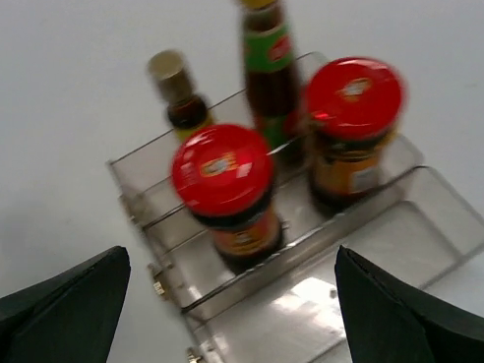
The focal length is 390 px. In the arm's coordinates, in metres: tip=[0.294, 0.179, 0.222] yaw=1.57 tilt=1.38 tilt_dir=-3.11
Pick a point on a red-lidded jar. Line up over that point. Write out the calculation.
Red-lidded jar: at (222, 167)
Going straight down, the gripper lands at: (280, 344)
Error right in the image ≈ -0.020 m
Error up in the image ≈ 0.084 m
Image right, in the arm's axes = (cos(yaw), sin(yaw)) = (cos(1.57), sin(1.57)) = (0.001, 1.000)
Image up, in the arm's axes = (-sin(yaw), cos(yaw)) = (-1.000, 0.001)
Move = error right × image right + error up × image up = -0.020 × (0.001, 1.000) + 0.084 × (-1.000, 0.001) = (-0.084, -0.020) m
Target = tip + move = (0.294, 0.179) + (-0.084, -0.020) = (0.210, 0.159) m
Length of the move = √((-0.084)² + (-0.020)²) = 0.086 m
Lined up before the move (within 0.02 m)? 0.086 ≥ 0.02, so no
